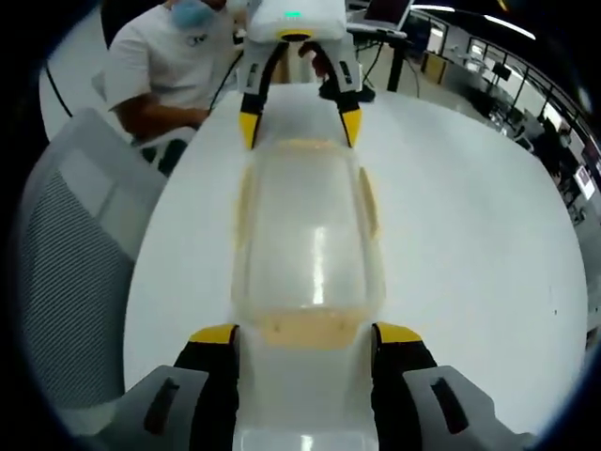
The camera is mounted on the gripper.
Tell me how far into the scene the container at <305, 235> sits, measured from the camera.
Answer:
16.4 cm
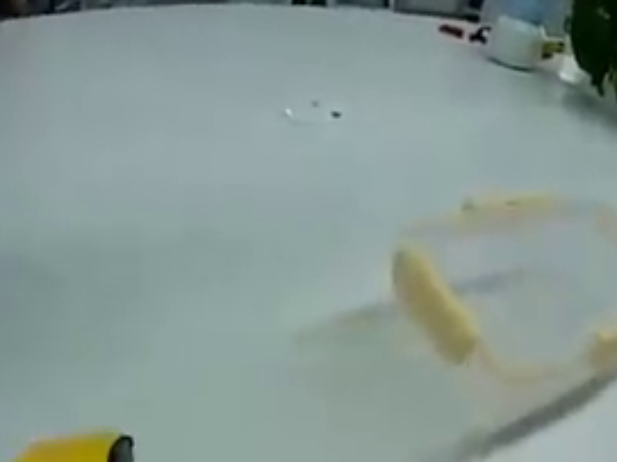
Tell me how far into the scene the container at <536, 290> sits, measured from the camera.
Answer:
32.4 cm
